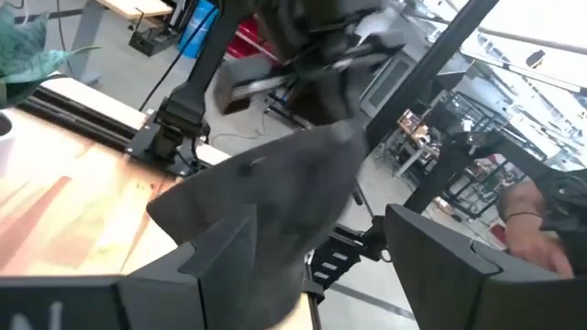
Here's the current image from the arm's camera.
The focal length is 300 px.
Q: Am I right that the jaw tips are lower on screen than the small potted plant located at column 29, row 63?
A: yes
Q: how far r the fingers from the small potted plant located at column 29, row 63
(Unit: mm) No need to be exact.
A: 440
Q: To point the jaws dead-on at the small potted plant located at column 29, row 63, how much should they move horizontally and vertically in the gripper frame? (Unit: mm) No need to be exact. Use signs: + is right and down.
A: -334, -53
